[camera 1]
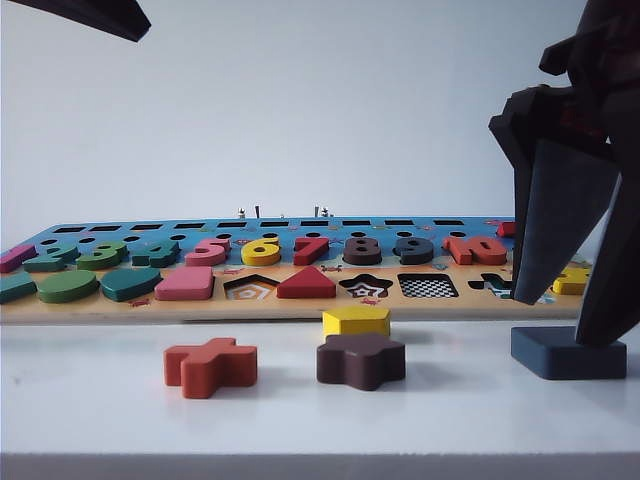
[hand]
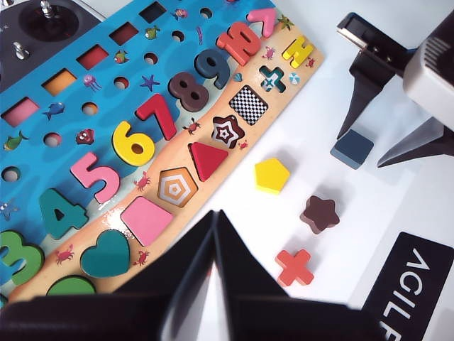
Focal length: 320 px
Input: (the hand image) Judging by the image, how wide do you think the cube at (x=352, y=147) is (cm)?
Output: 3.2 cm.
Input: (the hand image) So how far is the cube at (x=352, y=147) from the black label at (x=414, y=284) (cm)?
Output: 14.0 cm.
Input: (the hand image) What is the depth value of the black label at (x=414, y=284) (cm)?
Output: 29.1 cm.
